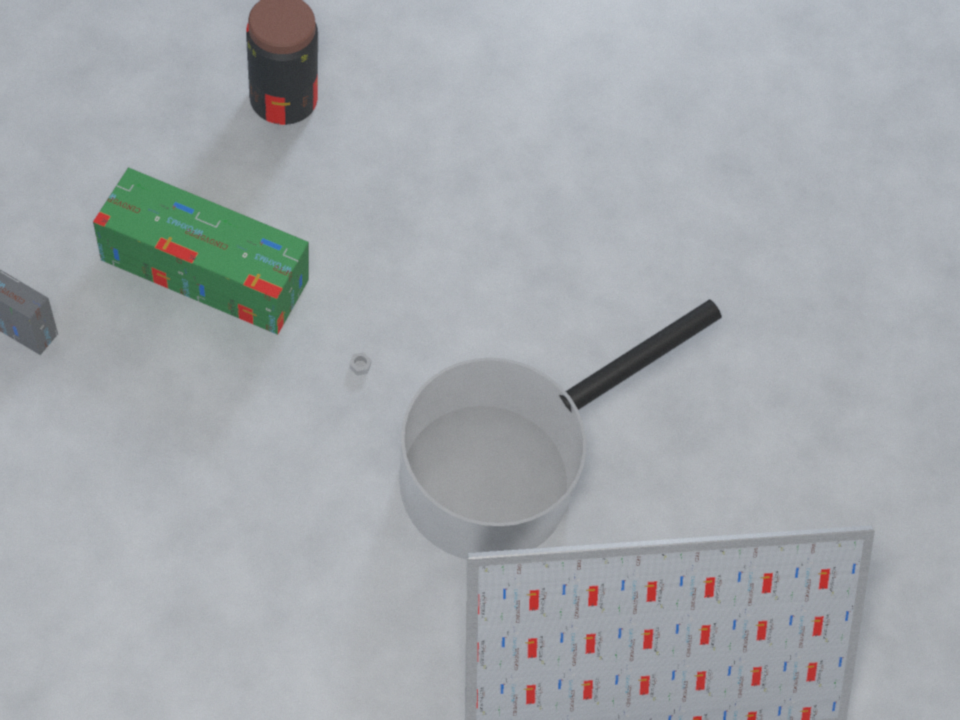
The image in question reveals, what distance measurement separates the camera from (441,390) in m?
1.618

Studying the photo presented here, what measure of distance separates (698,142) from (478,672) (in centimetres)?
68.2

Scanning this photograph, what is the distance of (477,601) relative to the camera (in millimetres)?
1425

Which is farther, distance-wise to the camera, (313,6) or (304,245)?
(313,6)

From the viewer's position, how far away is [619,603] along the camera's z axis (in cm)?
144.6

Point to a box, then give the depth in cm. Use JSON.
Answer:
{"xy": [202, 250], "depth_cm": 165.1}

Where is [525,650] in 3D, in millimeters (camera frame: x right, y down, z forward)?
(39, 247, 1456)

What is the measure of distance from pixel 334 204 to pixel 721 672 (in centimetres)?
63.2

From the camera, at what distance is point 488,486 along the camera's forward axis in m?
1.637

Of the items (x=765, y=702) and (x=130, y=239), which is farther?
(x=130, y=239)

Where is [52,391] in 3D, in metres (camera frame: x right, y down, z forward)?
(-0.412, 0.030, 1.649)

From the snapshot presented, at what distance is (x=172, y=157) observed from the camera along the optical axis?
1.786 metres

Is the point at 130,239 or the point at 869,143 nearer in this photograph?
the point at 130,239

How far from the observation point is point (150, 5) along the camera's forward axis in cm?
187.7

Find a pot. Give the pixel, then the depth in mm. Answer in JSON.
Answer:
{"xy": [508, 444], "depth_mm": 1660}

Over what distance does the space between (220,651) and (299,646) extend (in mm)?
71

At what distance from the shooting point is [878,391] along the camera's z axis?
1.728 meters

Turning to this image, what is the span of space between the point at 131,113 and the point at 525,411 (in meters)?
0.536

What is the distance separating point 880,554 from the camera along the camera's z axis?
1644 mm
